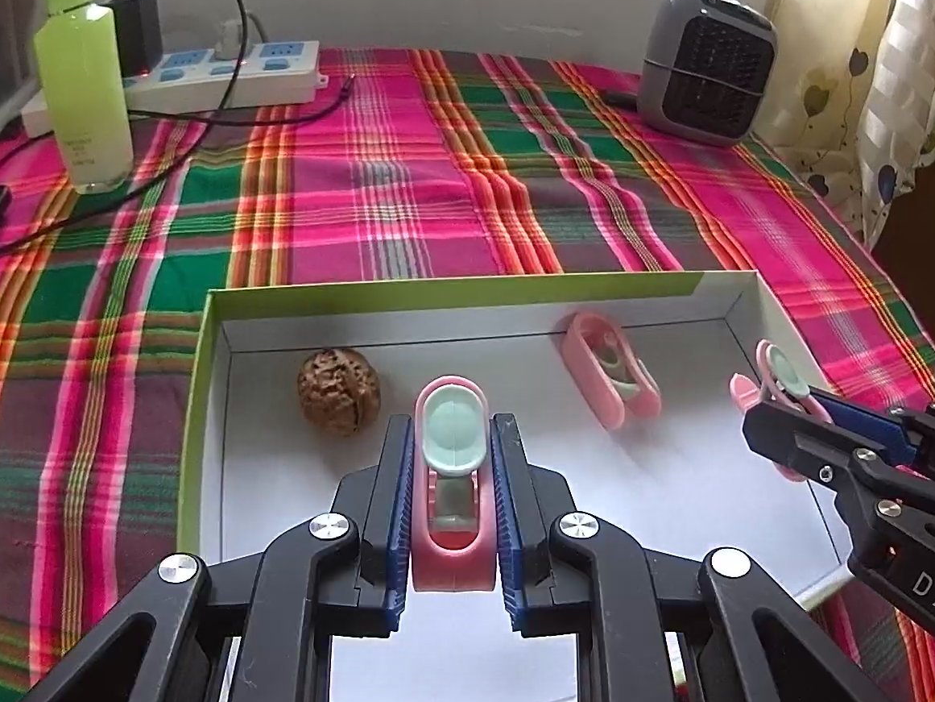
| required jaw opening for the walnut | 2.7 cm |
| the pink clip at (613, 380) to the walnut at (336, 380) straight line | 10.6 cm |
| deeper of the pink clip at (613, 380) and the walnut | The pink clip |
